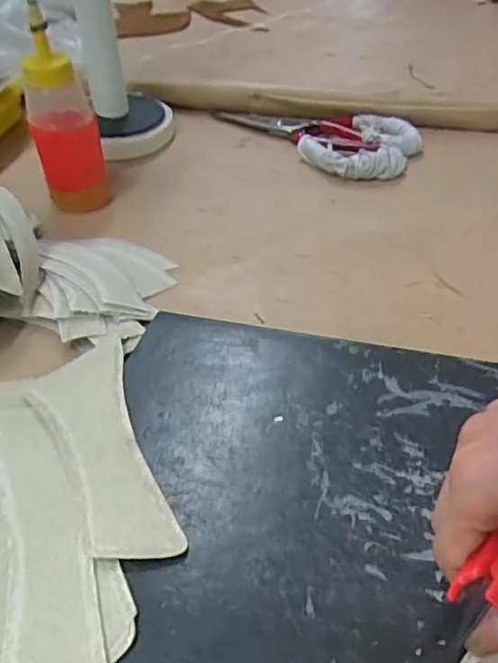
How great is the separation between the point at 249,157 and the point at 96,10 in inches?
7.12

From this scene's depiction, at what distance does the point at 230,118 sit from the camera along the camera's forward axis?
659mm

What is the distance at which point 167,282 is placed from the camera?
43.5 cm

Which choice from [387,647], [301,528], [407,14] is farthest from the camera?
[407,14]

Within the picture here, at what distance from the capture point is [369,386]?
0.326 meters

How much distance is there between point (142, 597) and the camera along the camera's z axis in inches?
9.45

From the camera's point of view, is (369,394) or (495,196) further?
(495,196)

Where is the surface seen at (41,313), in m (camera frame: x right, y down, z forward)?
(-0.136, -0.011, 0.405)

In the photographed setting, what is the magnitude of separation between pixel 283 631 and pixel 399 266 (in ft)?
0.947

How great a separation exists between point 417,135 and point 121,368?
1.331 ft

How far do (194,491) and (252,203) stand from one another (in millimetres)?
305

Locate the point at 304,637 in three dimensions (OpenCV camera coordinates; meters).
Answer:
(0.022, 0.121, 0.225)

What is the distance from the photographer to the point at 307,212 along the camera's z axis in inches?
20.09

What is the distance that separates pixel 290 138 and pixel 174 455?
412 mm

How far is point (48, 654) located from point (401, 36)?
0.795m

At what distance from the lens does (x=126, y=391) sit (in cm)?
32.8

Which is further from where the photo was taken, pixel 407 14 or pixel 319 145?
pixel 407 14

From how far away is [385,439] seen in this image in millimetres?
296

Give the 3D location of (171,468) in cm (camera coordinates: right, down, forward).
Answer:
(-3.8, 6.7, 29.1)

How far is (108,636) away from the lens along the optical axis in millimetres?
227

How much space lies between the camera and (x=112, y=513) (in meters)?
0.267

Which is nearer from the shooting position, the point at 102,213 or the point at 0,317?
the point at 0,317

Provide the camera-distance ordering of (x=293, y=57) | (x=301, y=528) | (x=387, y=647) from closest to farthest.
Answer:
(x=387, y=647)
(x=301, y=528)
(x=293, y=57)
